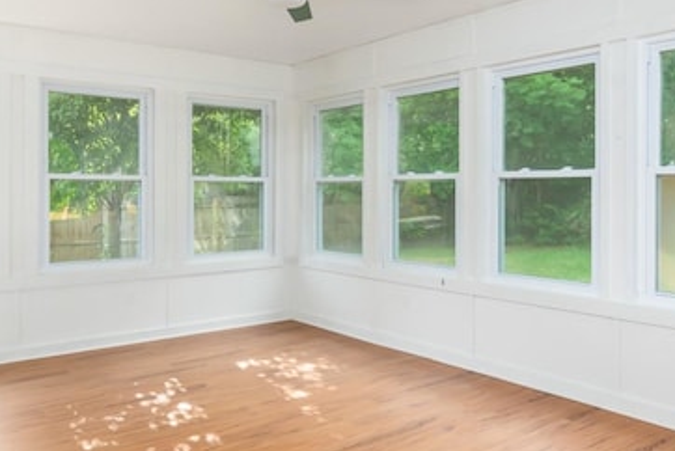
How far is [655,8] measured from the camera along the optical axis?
11.4 ft

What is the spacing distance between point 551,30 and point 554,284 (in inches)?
67.3

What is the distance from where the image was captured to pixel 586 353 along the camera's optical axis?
12.8 ft

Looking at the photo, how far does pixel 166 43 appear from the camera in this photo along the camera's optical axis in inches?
217

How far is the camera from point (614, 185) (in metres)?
3.74

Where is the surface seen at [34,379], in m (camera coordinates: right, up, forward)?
(-2.14, -1.09, 4.60)

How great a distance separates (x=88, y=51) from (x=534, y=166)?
148 inches

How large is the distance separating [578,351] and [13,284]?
4.24m

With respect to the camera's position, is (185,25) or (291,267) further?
(291,267)

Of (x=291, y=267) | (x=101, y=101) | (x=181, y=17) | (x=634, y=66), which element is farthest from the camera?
(x=291, y=267)

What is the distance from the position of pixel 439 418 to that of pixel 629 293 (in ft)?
4.50

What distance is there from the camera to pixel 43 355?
5.18 metres

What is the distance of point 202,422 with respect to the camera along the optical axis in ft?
12.3

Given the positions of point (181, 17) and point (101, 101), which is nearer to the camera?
point (181, 17)

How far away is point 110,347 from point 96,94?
218 centimetres

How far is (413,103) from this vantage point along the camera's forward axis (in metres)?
5.28

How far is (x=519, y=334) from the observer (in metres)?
4.31

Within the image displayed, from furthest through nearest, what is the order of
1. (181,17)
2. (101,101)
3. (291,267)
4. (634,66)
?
(291,267) > (101,101) > (181,17) > (634,66)

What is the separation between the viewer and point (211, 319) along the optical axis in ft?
19.8

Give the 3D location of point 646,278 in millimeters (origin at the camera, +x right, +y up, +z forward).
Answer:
(1863, -319, 3661)

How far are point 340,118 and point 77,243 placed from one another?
8.67 feet

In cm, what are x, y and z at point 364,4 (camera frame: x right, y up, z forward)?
(20, 157, 435)
